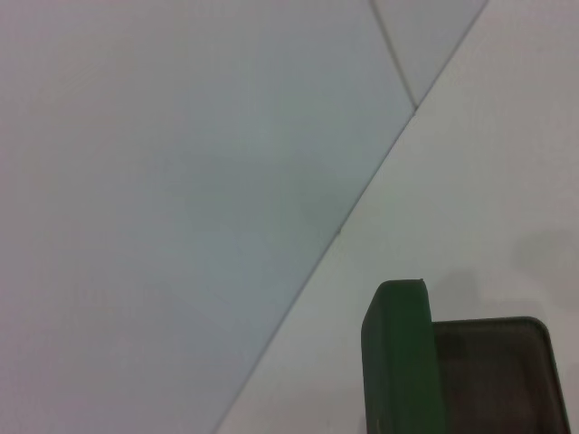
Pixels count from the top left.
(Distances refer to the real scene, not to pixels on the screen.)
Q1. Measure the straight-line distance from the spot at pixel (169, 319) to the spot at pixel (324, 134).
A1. about 182 mm

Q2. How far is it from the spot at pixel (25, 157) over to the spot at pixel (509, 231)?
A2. about 326 mm

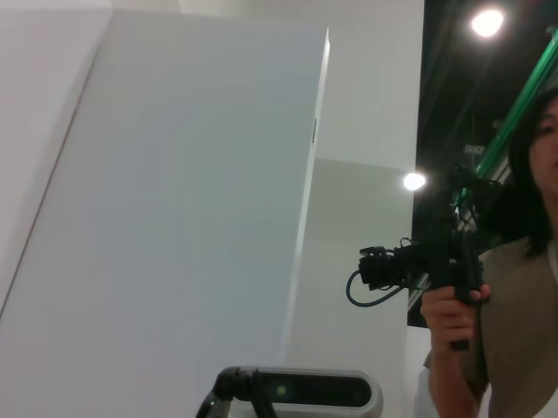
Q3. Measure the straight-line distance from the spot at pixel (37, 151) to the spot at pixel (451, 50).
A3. about 3339 mm

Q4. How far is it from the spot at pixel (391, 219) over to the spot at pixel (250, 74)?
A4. about 881 mm

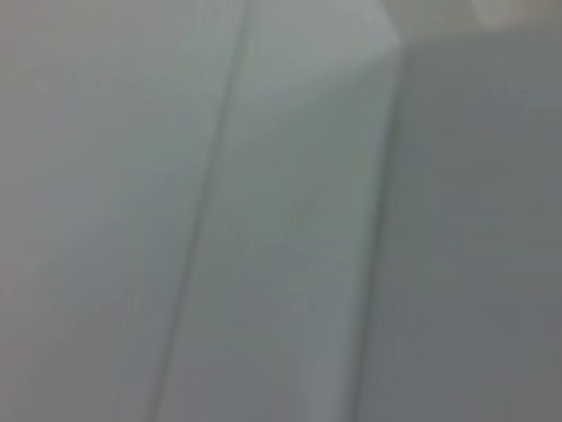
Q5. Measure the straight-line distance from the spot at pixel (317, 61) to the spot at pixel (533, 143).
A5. about 297 mm

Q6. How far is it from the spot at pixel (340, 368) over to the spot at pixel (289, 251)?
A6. about 176 mm

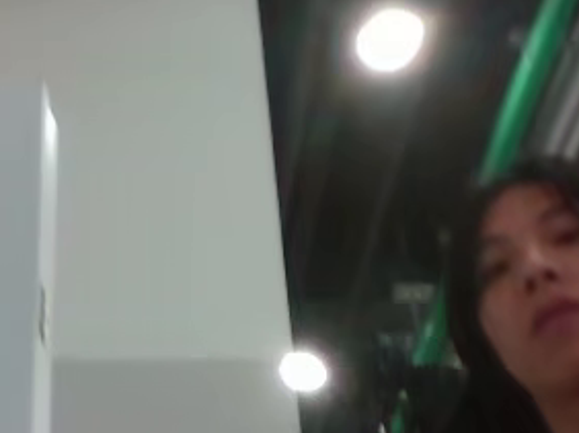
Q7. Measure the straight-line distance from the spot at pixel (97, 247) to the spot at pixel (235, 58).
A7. about 525 mm

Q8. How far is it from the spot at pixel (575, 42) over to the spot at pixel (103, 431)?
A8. about 1800 mm

